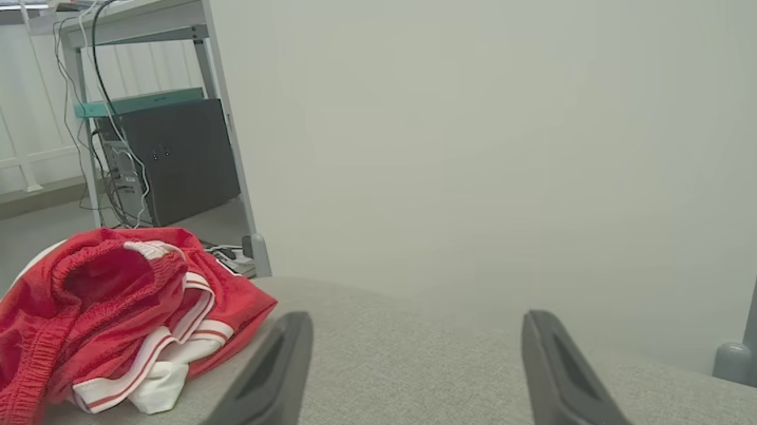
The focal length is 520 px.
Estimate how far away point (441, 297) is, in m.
0.93
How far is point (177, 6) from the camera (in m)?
1.28
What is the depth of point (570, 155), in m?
0.69
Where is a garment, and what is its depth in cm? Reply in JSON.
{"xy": [102, 322], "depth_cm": 39.0}
